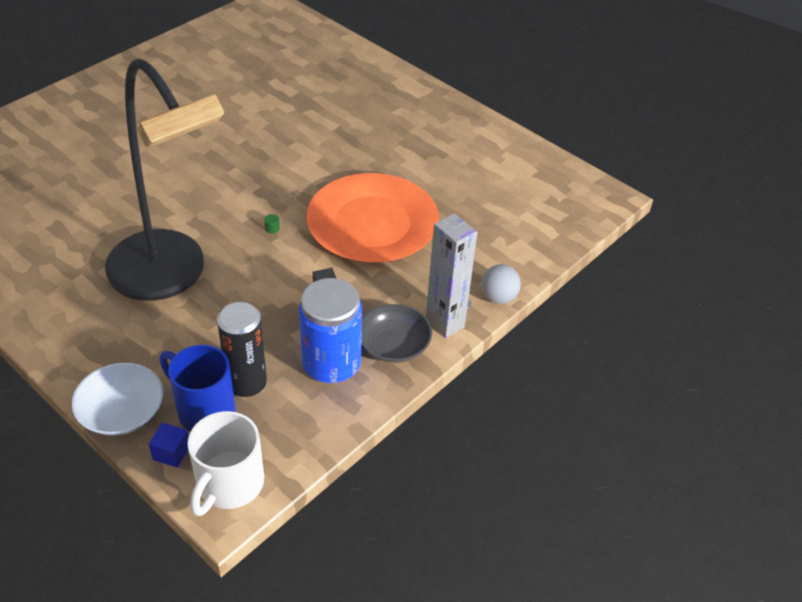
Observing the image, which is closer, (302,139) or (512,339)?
(302,139)

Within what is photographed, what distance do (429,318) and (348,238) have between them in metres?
0.20

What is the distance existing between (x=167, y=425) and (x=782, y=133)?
2341 mm

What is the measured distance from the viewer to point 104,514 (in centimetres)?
192.0

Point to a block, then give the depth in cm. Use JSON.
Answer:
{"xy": [169, 444], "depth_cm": 115.1}

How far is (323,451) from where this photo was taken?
47.01 inches

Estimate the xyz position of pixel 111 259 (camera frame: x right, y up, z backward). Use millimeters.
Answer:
(-421, 61, -1384)

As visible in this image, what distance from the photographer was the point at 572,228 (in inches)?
58.90

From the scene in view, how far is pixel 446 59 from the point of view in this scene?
10.141ft

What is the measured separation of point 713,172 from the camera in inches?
108.15

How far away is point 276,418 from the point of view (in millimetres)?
1225

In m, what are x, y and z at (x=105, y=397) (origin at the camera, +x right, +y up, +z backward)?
(-0.382, -0.124, -1.232)

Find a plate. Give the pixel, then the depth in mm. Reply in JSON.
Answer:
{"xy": [372, 217], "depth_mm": 1489}

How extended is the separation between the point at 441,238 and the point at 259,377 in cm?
29.4

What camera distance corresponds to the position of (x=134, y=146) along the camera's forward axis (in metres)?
1.22

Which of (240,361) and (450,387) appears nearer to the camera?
(240,361)

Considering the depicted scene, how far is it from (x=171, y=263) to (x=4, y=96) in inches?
70.75

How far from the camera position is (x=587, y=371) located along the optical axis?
222.3 centimetres

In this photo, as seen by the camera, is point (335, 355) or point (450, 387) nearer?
point (335, 355)
